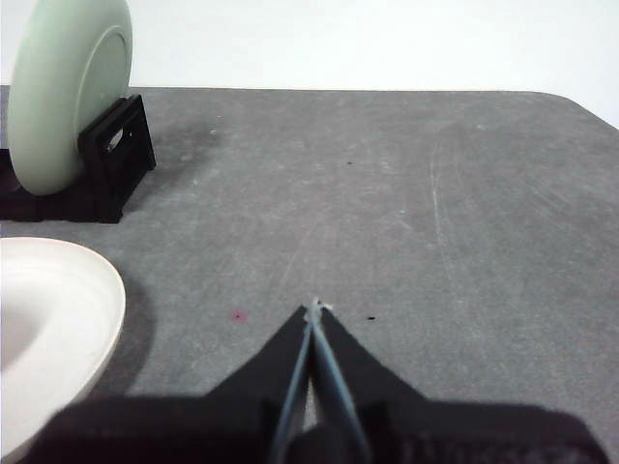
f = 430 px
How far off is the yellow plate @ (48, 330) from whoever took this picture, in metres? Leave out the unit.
0.277

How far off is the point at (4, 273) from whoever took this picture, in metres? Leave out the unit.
0.306

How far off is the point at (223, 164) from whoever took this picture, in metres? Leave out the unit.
0.486

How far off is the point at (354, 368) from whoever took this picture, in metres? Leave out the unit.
0.090

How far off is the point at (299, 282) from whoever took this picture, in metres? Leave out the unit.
0.323

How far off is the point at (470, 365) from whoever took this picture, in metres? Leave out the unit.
0.263

